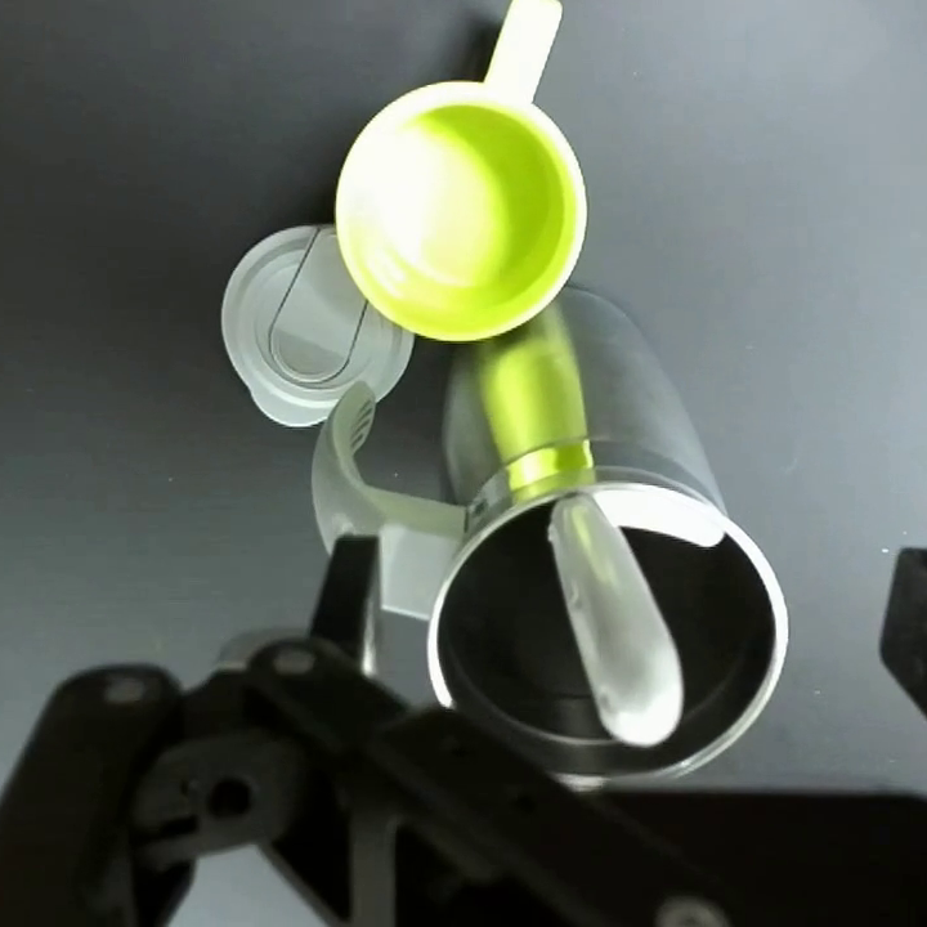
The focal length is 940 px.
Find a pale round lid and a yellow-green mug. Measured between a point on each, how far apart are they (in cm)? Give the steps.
Pale round lid: at (310, 343), depth ~ 42.4 cm
Yellow-green mug: at (460, 184), depth ~ 39.7 cm
Difference across the image ~ 9.2 cm
Depth difference = 42.4 - 39.7 = 2.7 cm
Straight-line distance = sqrt(difference across the image**2 + depth difference**2) = sqrt(9.2**2 + 2.7**2) = 9.6 cm
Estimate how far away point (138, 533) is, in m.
0.472
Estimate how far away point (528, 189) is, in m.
0.375
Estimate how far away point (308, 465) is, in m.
0.456
